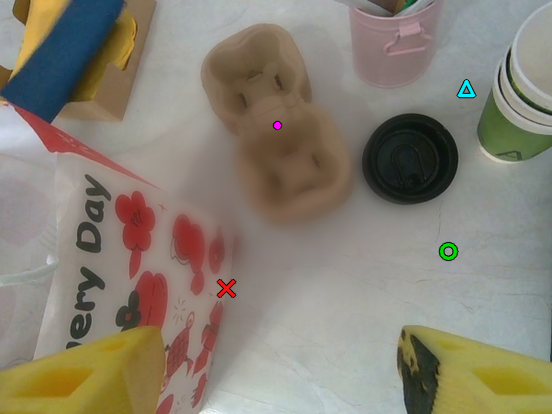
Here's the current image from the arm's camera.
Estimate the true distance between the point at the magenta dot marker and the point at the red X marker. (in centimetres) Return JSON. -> {"value_cm": 18.1}
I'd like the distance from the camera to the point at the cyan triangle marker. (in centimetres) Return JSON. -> {"value_cm": 40.5}
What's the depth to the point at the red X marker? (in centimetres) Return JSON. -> {"value_cm": 38.9}
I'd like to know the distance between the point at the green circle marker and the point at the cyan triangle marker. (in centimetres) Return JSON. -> {"value_cm": 18.7}
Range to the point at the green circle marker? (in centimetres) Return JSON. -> {"value_cm": 36.9}
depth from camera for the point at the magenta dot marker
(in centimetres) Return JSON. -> {"value_cm": 35.9}
